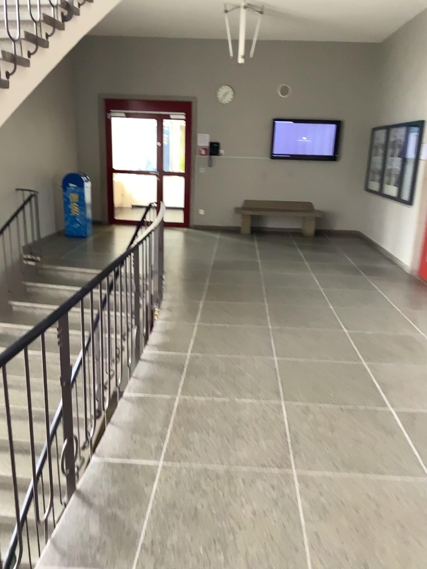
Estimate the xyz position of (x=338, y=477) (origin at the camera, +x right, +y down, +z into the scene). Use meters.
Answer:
(0.63, 1.01, 2.38)

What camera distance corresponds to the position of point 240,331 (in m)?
4.25

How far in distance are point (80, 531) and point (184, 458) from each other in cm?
66

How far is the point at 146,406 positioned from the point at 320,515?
1.28 m

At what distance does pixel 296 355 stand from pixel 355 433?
107 cm

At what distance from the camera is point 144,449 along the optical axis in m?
2.57

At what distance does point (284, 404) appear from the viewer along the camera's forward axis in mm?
3045

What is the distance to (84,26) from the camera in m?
3.94

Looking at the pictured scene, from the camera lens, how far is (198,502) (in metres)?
2.19

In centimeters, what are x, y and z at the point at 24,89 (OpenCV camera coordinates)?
(-124, -125, 311)

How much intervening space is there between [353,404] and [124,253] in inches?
71.8

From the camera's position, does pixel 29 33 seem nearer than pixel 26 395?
No

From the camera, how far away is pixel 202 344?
3947mm

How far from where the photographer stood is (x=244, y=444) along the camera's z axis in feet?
8.62

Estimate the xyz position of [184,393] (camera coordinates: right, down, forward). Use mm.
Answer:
(-188, 770, 3158)

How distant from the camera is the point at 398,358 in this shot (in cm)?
380

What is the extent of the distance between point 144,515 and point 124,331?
1.33 m

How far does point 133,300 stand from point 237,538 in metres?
1.83

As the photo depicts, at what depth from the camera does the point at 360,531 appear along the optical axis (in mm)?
2043
